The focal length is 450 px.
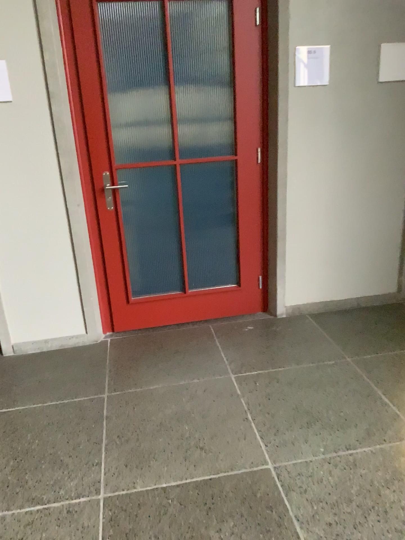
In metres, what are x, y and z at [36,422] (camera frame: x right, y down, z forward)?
(-0.81, 0.77, 2.19)

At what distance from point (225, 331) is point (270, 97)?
4.91 ft

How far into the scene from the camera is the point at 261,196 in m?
2.93

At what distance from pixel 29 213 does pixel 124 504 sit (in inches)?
66.5

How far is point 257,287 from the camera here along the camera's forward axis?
10.3 ft

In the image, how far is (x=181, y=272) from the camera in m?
3.00

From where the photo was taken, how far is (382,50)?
273cm

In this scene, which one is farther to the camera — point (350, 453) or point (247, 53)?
point (247, 53)

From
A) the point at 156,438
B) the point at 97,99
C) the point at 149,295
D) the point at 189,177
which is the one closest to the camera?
the point at 156,438

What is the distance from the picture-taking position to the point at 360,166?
2943mm

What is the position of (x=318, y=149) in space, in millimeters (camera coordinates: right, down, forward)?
(743, -727, 2857)

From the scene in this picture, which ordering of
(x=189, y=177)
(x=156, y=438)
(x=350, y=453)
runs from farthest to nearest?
1. (x=189, y=177)
2. (x=156, y=438)
3. (x=350, y=453)

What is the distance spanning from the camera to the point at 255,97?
8.91ft

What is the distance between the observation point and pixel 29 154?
2.54m

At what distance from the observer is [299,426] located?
6.78 ft

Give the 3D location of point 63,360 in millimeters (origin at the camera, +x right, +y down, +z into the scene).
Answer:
(-842, 588, 2734)

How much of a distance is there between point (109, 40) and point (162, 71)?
936mm

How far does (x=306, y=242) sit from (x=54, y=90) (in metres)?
1.81

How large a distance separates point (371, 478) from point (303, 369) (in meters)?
0.81

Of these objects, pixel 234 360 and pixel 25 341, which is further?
pixel 25 341

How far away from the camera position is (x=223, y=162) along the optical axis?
2.84m

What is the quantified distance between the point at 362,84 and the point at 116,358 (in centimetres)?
227

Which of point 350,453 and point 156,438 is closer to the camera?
point 350,453
